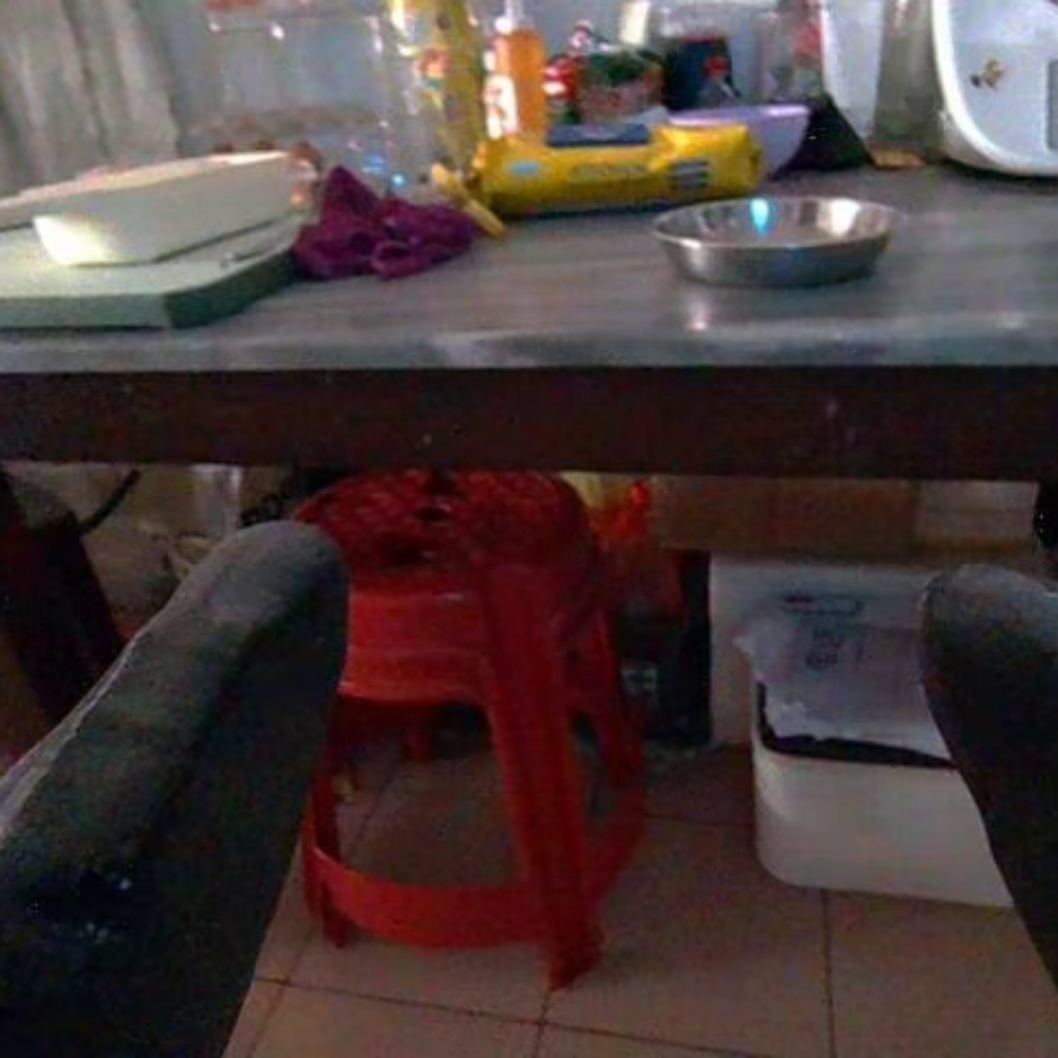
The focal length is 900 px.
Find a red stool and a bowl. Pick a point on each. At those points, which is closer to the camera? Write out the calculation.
Red stool: pixel (477, 605), depth ≈ 73.6 cm
Bowl: pixel (717, 247), depth ≈ 50.8 cm
Comparison: 50.8 < 73.6
Answer: bowl
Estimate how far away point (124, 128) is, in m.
1.11
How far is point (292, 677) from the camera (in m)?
0.08
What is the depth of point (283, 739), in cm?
8.0
